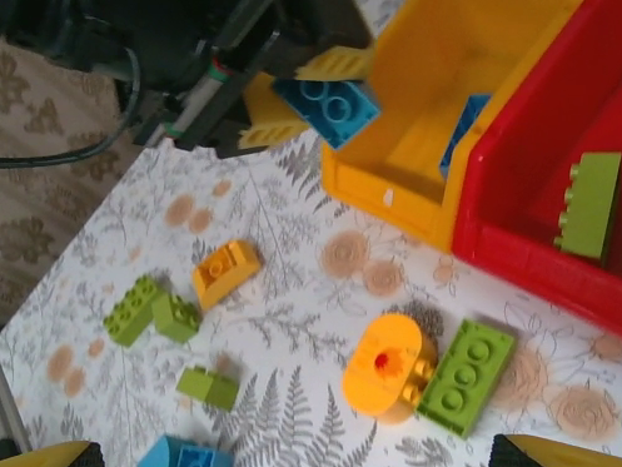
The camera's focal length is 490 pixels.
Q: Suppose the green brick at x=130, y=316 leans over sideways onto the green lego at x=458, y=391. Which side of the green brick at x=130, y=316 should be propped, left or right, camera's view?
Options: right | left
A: right
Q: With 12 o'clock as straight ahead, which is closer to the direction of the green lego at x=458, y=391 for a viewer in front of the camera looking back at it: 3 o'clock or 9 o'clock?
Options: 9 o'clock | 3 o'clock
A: 9 o'clock
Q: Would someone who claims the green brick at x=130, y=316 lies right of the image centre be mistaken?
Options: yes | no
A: yes
